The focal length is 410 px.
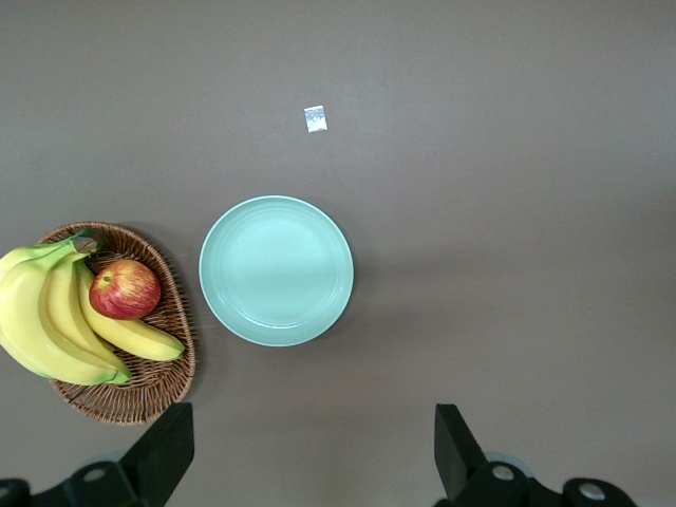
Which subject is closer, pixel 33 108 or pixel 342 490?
pixel 33 108

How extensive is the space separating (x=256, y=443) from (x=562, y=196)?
0.544m

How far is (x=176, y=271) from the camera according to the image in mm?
549

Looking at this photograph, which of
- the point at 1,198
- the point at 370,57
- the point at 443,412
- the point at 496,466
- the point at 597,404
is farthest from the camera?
the point at 597,404

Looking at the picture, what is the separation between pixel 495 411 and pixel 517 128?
38.9cm

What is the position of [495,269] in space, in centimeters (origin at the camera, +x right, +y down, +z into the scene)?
(20.6, 1.6, 54.5)

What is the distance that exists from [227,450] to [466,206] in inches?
19.09

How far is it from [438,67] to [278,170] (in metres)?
0.236

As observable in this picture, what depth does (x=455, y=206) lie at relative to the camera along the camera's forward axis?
20.87 inches

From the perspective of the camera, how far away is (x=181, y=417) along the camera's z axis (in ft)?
0.452

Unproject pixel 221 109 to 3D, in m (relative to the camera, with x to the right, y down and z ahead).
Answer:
(-0.150, -0.187, 0.511)

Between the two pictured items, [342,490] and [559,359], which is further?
[342,490]

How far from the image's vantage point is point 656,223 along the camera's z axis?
0.532m

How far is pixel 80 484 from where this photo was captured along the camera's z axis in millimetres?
100

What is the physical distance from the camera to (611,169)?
1.706 ft

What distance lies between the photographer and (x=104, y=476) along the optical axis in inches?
4.02

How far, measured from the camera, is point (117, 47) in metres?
0.500
